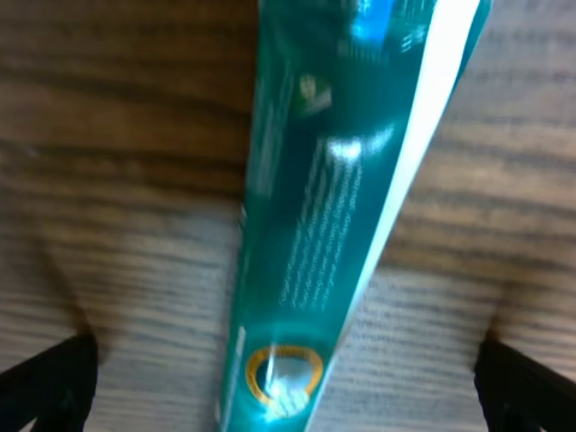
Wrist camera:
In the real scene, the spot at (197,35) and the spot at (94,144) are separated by 1.1 inches, point to point.
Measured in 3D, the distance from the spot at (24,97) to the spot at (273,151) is 1.8 inches.
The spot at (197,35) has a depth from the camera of 2.5 inches.
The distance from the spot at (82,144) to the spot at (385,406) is 3.8 inches.
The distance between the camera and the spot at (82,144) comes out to 2.8 inches.
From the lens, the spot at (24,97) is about 2.7 inches away.
